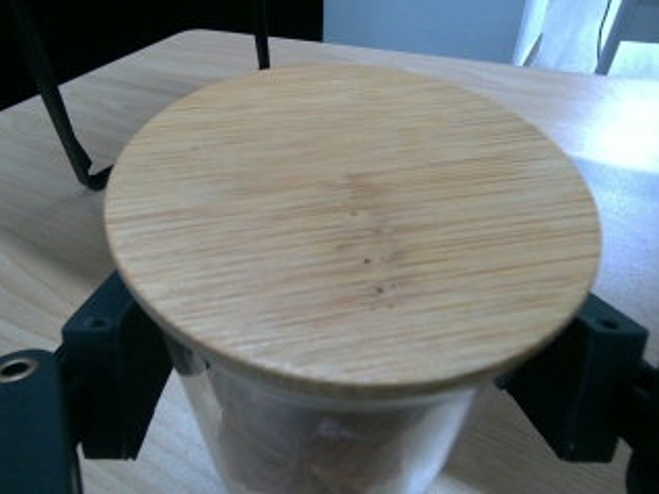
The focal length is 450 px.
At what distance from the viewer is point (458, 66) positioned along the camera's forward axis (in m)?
0.42

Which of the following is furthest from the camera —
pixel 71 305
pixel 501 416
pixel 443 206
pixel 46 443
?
pixel 71 305

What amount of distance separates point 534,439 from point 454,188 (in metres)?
0.11

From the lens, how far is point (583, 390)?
72mm

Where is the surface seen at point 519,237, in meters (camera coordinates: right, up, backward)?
(0.027, 0.001, -0.066)

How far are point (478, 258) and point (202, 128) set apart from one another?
0.169 feet

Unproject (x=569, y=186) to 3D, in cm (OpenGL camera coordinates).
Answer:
(3.8, 1.0, -7.5)

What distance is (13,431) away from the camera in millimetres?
49

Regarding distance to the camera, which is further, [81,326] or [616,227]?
[616,227]

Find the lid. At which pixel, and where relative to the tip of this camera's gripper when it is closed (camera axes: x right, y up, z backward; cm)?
(353,221), offset (0.4, 1.1, 4.7)

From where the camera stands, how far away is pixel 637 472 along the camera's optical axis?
0.07 metres

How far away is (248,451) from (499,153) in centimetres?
6.5

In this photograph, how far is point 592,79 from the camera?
1.245ft

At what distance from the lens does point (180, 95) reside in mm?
387

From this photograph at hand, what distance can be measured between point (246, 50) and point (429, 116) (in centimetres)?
45.5

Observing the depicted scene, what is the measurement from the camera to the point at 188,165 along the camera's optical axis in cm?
7.2

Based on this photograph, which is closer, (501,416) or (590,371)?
(590,371)

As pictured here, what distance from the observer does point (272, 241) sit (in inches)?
2.42
